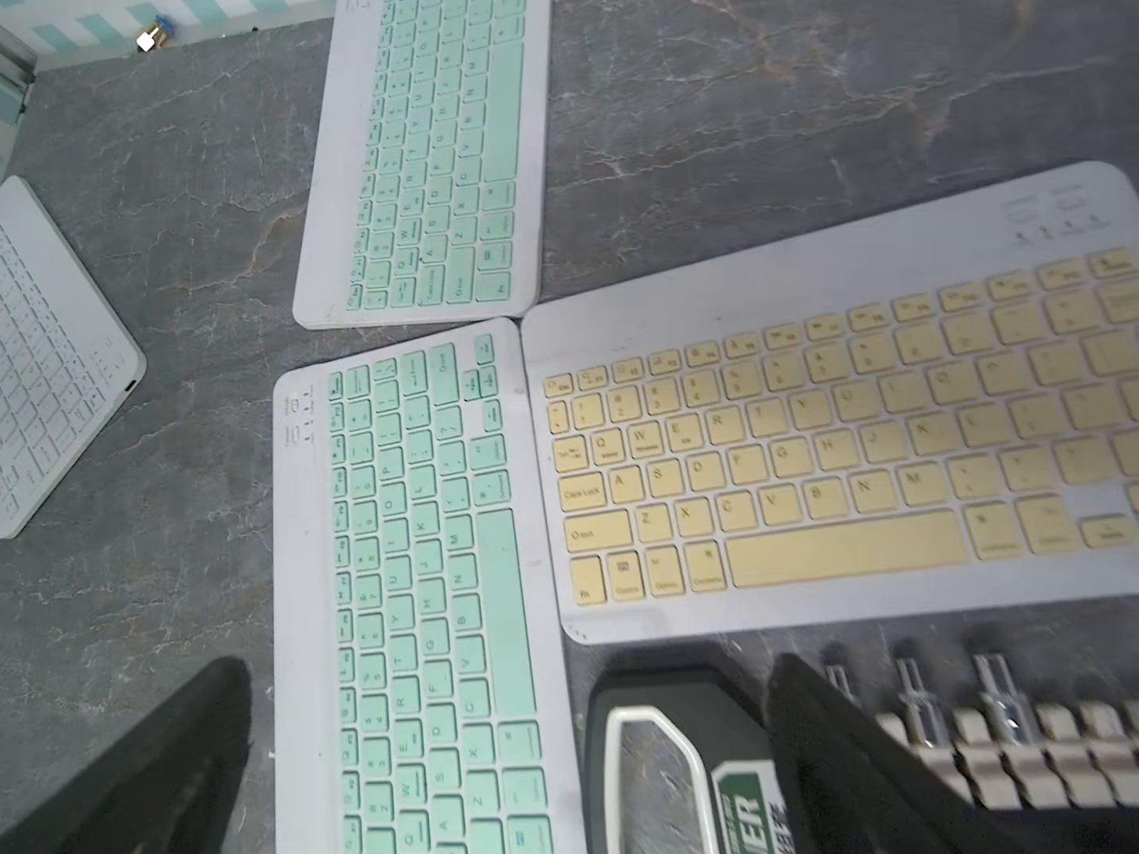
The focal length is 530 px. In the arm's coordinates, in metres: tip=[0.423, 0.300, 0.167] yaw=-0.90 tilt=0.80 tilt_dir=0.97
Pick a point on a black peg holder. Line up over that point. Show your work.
Black peg holder: at (1132, 843)
Going straight down, the gripper lands at: (610, 624)
Offset right in the picture ~ 0.156 m
Offset up in the picture ~ -0.054 m
Picture right, in the arm's axes = (cos(yaw), sin(yaw)) = (cos(-0.90), sin(-0.90)) = (0.622, -0.783)
Picture up, in the arm's axes = (-sin(yaw), cos(yaw)) = (0.783, 0.622)
Move = offset right * picture right + offset up * picture up = 0.156 * (0.622, -0.783) + (-0.054) * (0.783, 0.622) = (0.055, -0.156) m
Target = tip + move = (0.423, 0.300) + (0.055, -0.156) = (0.478, 0.144) m
Length of the move = sqrt(0.055**2 + (-0.156)**2) = 0.165 m
Lined up already (within 0.02 m)? 0.165 >= 0.02, so no
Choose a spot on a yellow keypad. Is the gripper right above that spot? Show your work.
Yellow keypad: at (869, 430)
Going straight down, the gripper lands at: (610, 624)
Offset right in the picture ~ 0.109 m
Offset up in the picture ~ 0.073 m
Picture right, in the arm's axes = (cos(yaw), sin(yaw)) = (cos(-0.90), sin(-0.90)) = (0.622, -0.783)
Picture up, in the arm's axes = (-sin(yaw), cos(yaw)) = (0.783, 0.622)
Move = offset right * picture right + offset up * picture up = 0.109 * (0.622, -0.783) + 0.073 * (0.783, 0.622) = (0.125, -0.040) m
Target = tip + move = (0.423, 0.300) + (0.125, -0.040) = (0.548, 0.260) m
Length of the move = sqrt(0.125**2 + (-0.040)**2) = 0.131 m
Lined up (within 0.02 m)? 0.131 >= 0.02, so no
